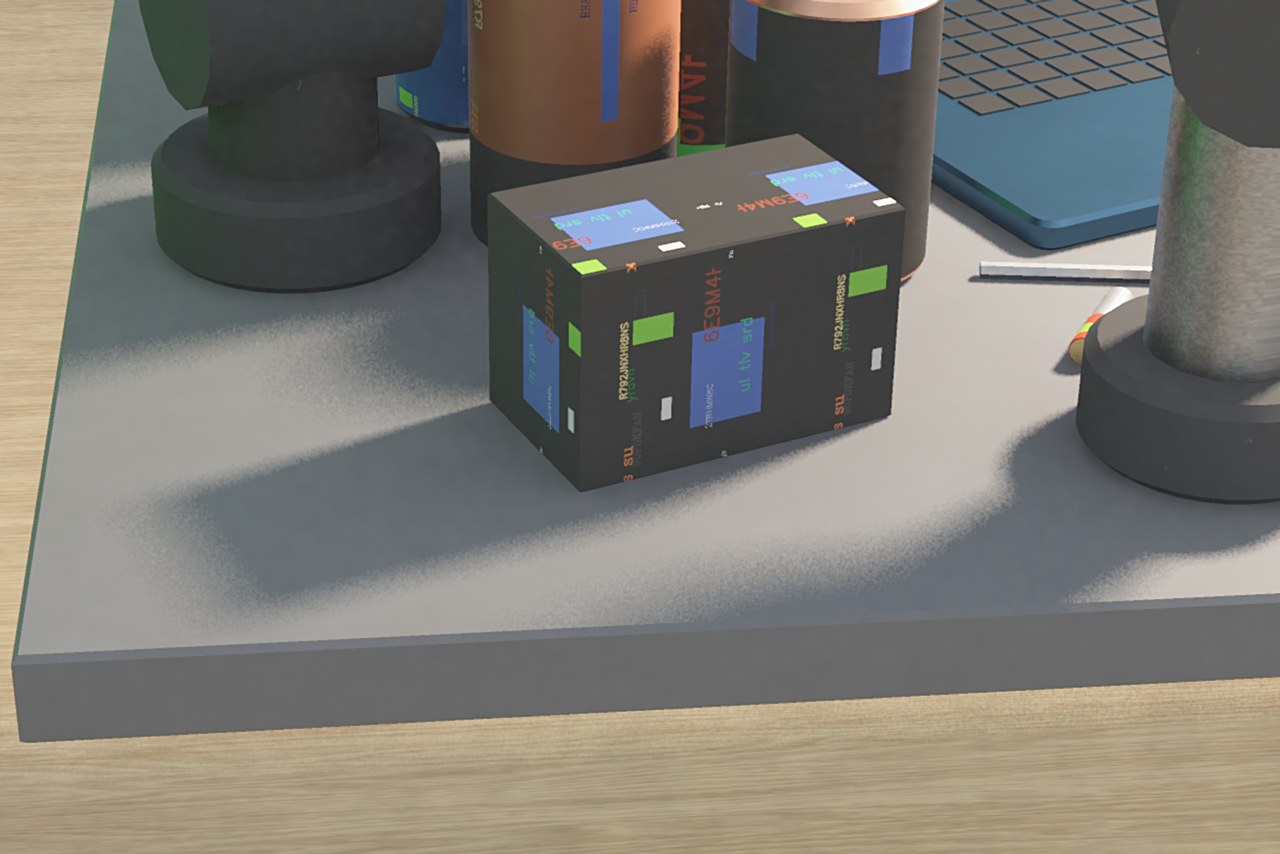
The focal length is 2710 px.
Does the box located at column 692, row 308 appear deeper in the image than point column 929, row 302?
no

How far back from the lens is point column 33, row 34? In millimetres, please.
3443 mm

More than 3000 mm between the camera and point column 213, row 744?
no

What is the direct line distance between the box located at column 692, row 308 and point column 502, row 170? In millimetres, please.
168 mm

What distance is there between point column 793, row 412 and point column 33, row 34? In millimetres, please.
2754 mm

